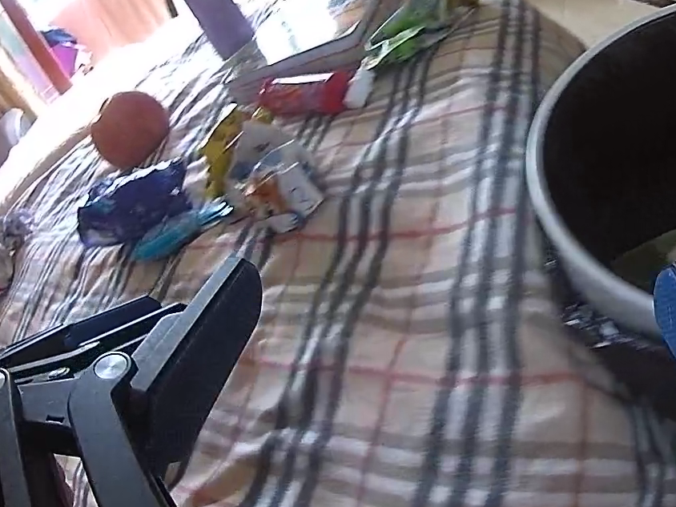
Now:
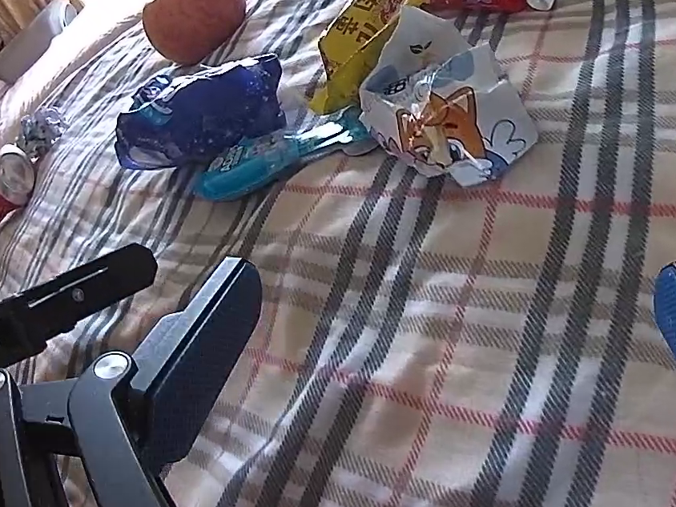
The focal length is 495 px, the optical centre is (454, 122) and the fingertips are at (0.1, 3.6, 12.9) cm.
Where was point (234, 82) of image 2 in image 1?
[154, 180]
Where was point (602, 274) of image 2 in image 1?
[355, 277]
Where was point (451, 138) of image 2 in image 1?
[266, 202]
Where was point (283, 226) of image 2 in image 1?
[186, 270]
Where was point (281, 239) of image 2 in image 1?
[185, 278]
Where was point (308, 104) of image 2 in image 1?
[207, 193]
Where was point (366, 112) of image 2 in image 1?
[229, 193]
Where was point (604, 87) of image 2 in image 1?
[374, 160]
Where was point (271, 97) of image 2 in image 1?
[180, 189]
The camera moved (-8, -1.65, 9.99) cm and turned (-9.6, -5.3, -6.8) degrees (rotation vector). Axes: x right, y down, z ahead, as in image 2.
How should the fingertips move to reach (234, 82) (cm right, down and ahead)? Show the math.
In image 1: (154, 180)
Lens distortion: too large to triangulate
Estimated depth ~ 24.3 cm
Right of the camera ~ -11.6 cm
Down from the camera ~ -2.1 cm
From the fingertips = (right, down, depth) - fingertips = (-11.6, -2.1, 24.3) - (0.1, 3.6, 12.9) = (-11.7, -5.7, 11.4) cm
Between the fingers? no
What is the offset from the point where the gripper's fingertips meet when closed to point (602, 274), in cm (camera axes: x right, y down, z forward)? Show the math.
In image 1: (355, 277)
Lens distortion: too large to triangulate
Estimated depth ~ 14.5 cm
Right of the camera ~ 4.7 cm
Down from the camera ~ 4.8 cm
From the fingertips = (right, down, depth) - fingertips = (4.7, 4.8, 14.5) - (0.1, 3.6, 12.9) = (4.6, 1.2, 1.6) cm
Between the fingers? maybe
